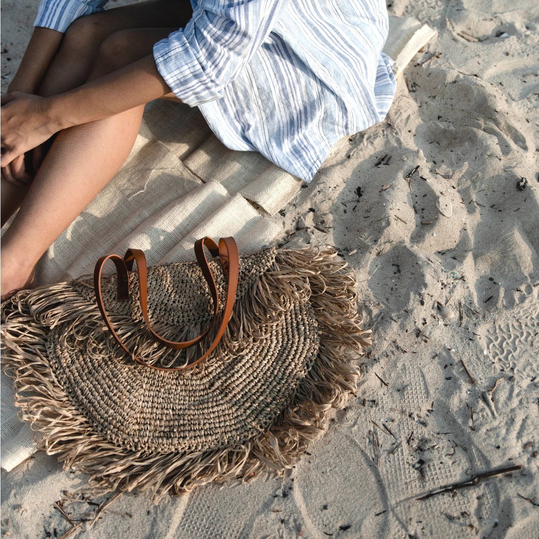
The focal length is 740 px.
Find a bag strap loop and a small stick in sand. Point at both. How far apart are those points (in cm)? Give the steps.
Bag strap loop: pixel (141, 269), depth ≈ 98.0 cm
Small stick in sand: pixel (470, 481), depth ≈ 93.2 cm
Offset across the image ≈ 50.3 cm
Depth offset = 98.0 − 93.2 = 4.8 cm
Distance = √(offset across the image² + depth offset²) = √(50.3² + 4.8²) = 50.5 cm
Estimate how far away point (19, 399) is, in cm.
98.2
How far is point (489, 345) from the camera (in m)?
1.027
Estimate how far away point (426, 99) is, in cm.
131.3
